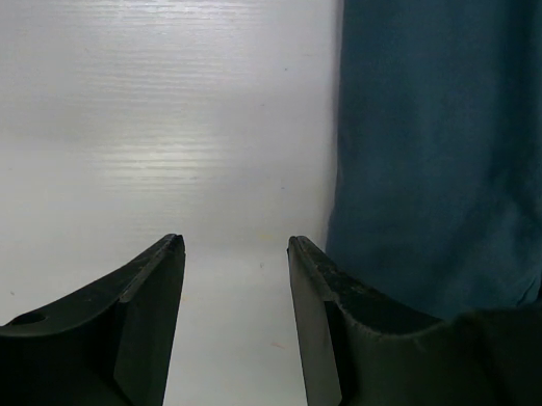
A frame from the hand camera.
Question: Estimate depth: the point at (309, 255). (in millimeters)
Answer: 118 millimeters.

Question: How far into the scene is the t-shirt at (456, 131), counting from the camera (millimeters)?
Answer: 206 millimeters.

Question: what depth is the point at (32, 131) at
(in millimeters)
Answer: 214 millimeters.

